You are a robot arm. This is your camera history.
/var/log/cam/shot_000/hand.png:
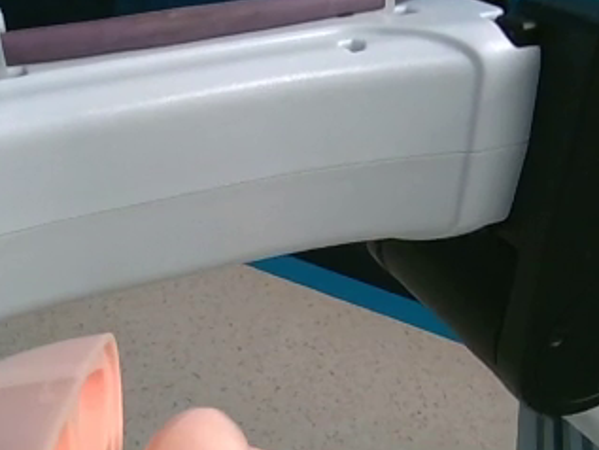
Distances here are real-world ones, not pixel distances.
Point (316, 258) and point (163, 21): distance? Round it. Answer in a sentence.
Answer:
Between point (316, 258) and point (163, 21), the distance is 0.64 m.
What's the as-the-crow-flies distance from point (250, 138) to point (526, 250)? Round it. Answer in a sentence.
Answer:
The distance from point (250, 138) to point (526, 250) is 0.08 m.
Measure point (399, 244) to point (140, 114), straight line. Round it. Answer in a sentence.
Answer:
distance from point (399, 244) to point (140, 114) is roughly 0.13 m
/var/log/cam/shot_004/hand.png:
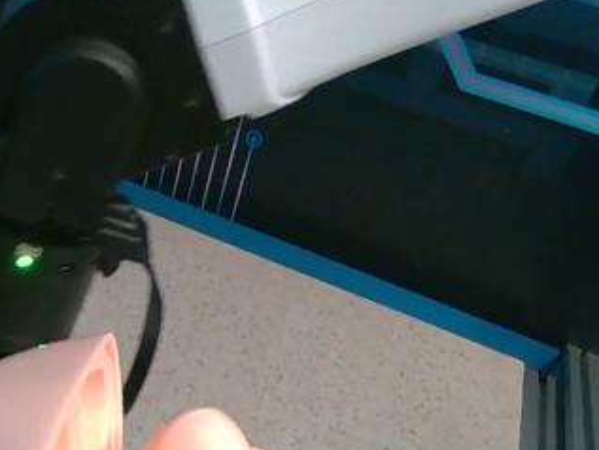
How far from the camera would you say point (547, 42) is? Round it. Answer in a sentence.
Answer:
Along the camera's viewing axis, point (547, 42) is 0.69 m out.
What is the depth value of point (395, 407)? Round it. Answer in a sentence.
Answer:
Point (395, 407) sits 0.59 m from the camera.
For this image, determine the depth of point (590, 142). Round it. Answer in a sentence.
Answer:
From the lens, point (590, 142) is about 0.70 m away.
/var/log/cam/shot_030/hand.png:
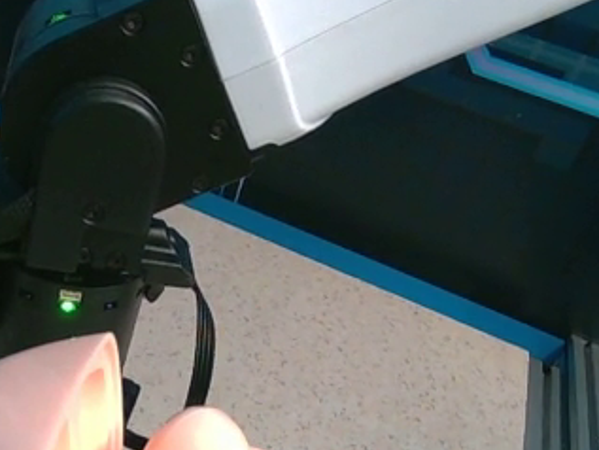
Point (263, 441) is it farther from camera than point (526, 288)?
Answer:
no
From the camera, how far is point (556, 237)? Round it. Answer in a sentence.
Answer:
Along the camera's viewing axis, point (556, 237) is 0.73 m out.
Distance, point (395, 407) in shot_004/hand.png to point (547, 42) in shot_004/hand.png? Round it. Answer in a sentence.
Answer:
Between point (395, 407) in shot_004/hand.png and point (547, 42) in shot_004/hand.png, the distance is 0.34 m.
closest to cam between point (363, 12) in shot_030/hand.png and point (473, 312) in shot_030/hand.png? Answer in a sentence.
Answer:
The nearer to the camera, of point (363, 12) in shot_030/hand.png and point (473, 312) in shot_030/hand.png, is point (363, 12) in shot_030/hand.png.
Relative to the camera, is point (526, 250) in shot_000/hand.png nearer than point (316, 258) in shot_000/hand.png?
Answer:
yes
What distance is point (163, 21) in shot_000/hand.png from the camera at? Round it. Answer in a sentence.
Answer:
The z-distance from the camera to point (163, 21) in shot_000/hand.png is 0.17 m.
